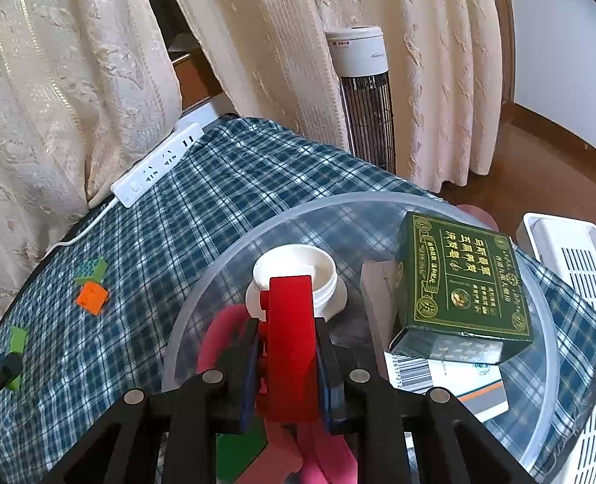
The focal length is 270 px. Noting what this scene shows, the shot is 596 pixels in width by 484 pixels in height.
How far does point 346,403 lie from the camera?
0.222ft

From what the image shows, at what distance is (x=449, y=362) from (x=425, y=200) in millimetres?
107

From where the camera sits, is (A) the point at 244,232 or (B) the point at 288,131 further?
(B) the point at 288,131

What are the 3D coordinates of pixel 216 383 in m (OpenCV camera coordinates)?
(-0.025, 0.044, 0.071)

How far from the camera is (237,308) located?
0.538 feet

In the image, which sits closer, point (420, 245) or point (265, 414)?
point (265, 414)

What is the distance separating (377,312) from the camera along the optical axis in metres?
0.128

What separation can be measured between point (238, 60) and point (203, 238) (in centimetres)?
39.4

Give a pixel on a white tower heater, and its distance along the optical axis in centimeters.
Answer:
[367, 96], 47.6 centimeters

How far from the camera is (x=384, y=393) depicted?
0.067 meters

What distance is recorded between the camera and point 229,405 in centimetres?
6.6

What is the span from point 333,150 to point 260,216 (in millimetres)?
121

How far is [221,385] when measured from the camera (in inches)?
2.80

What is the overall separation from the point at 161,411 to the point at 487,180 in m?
1.577

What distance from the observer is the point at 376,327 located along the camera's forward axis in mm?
126

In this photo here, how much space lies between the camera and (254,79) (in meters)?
0.459

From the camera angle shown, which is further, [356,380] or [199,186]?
[199,186]

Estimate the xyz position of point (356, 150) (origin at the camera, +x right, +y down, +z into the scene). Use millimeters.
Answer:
(135, -211, 580)
